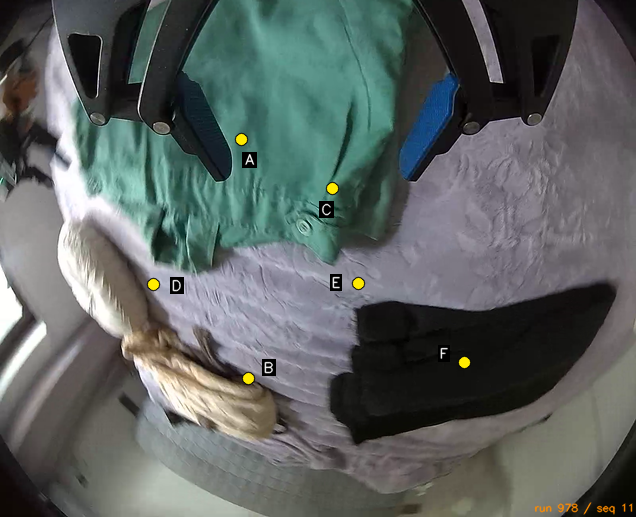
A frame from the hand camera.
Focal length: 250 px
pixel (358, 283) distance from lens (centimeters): 26.5
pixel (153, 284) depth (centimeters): 44.7
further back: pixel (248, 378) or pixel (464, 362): pixel (248, 378)
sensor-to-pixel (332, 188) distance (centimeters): 20.8
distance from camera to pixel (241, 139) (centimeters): 21.6
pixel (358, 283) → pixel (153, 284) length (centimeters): 44.3
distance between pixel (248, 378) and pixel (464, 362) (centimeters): 49.1
